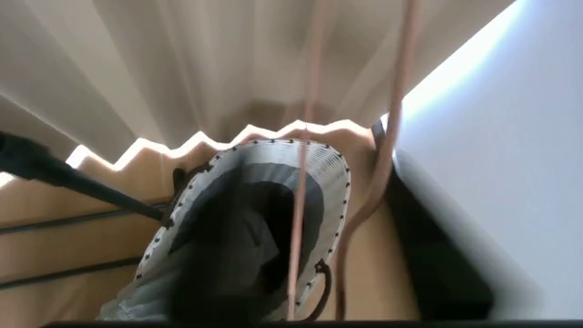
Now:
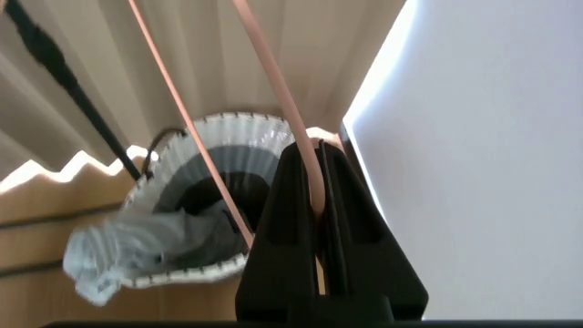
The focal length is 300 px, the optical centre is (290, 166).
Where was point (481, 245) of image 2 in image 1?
[546, 310]
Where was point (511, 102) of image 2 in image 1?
out of view
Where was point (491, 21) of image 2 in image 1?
out of view
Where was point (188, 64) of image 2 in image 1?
[210, 63]
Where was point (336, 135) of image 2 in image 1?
[369, 130]
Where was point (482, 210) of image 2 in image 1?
[558, 276]
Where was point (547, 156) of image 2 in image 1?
out of view
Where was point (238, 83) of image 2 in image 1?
[268, 79]
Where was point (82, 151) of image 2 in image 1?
[81, 145]
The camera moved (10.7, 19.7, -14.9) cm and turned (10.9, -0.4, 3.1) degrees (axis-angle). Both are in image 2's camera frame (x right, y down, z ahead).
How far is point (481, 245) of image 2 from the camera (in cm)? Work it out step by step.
Match in image 1: (546, 310)
Lens distortion: small
Without the rotation = (546, 310) rotated by (-10.9, 0.4, -3.1) degrees = (590, 373)
Parallax in y = 373 - 245 = 128 px
Pixels from centre = 373 - 166 = 207 px
Depth = (focal length × move down - pixels from centre × move ahead) / parallax = (300 × 19.7 - 207 × (-14.9)) / 128 = (5910 - (-3084.3)) / 128 = 8994.3 / 128 = 70.3 cm
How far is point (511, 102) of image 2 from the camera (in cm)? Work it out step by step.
Match in image 1: out of view, so can't triangulate
Estimated depth ≈ 58.8 cm
